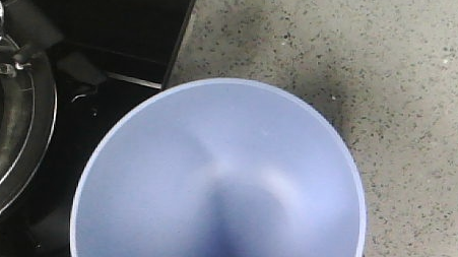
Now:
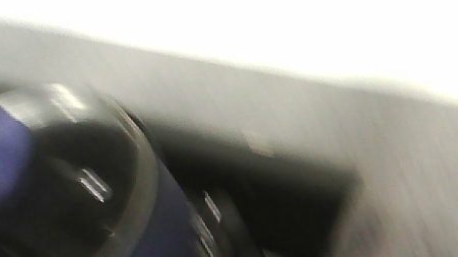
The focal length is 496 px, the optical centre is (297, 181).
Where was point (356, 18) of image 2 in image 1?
out of view
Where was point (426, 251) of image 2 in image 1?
[290, 41]
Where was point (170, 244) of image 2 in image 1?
out of view
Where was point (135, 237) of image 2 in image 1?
out of view
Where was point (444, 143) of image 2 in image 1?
out of view
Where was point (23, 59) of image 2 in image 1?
out of view
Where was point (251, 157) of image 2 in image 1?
out of view
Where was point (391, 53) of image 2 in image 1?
out of view
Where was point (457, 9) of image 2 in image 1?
out of view
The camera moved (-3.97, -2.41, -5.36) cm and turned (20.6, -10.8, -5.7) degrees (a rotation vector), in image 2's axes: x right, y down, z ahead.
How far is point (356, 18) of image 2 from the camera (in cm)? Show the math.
Same point in image 1: out of view, so can't triangulate
Depth ≈ 45.1 cm
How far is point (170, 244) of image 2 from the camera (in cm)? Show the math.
Same point in image 1: out of view, so can't triangulate
Depth ≈ 33.9 cm
